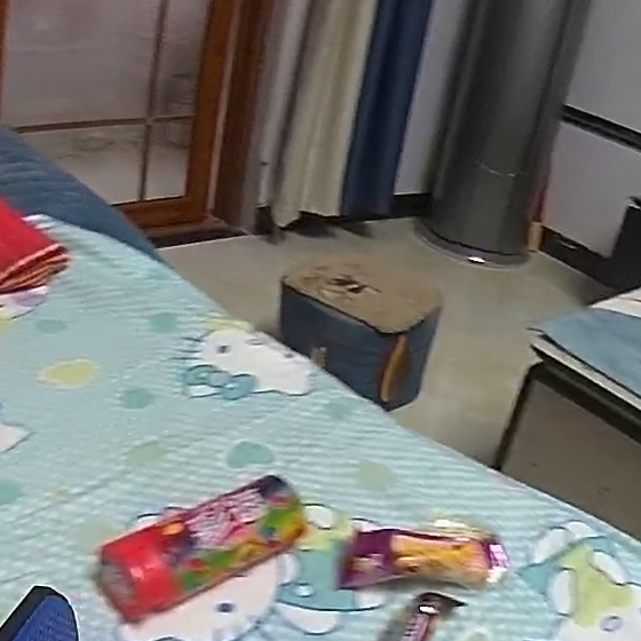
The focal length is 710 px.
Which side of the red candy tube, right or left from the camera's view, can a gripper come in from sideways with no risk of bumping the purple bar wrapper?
Left
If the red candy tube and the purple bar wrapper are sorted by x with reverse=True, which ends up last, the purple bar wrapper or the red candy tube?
The red candy tube
